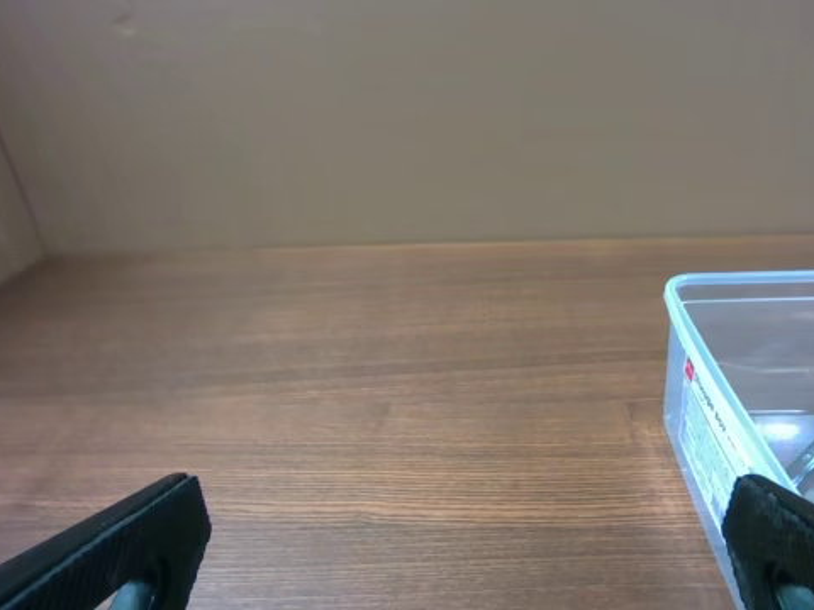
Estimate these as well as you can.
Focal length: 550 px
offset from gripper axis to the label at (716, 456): 11 centimeters right; 10 centimeters down
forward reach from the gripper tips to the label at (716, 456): 12 centimeters
